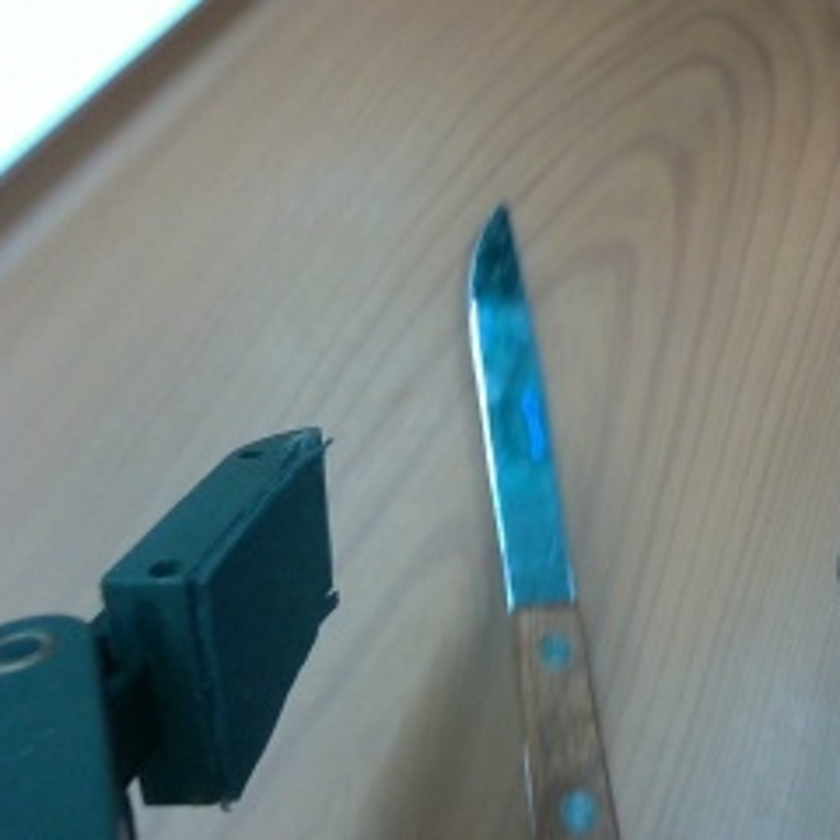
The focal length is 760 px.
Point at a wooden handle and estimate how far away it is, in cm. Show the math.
Pixel: (572, 803)
Edge pixels: (525, 731), (597, 719)
Apparent size = sqrt((597 - 525)**2 + (731 - 719)**2) = 73 px
Real size ~ 1.4 cm
Depth = focal length * real size / apparent size = 760 * 1.4 / 73 = 14.6 cm
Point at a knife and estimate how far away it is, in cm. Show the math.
Pixel: (530, 582)
Edge pixels: (498, 531), (560, 521)
Apparent size = sqrt((560 - 498)**2 + (531 - 521)**2) = 63 px
Real size ~ 1.3 cm
Depth = focal length * real size / apparent size = 760 * 1.3 / 63 = 15.7 cm
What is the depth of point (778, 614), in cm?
15.9
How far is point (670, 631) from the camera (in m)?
0.155
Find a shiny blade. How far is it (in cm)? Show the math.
Pixel: (505, 355)
Edge pixels: (484, 413), (543, 404)
Apparent size = sqrt((543 - 484)**2 + (413 - 404)**2) = 60 px
Real size ~ 1.4 cm
Depth = focal length * real size / apparent size = 760 * 1.4 / 60 = 17.7 cm
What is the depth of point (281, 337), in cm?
18.2
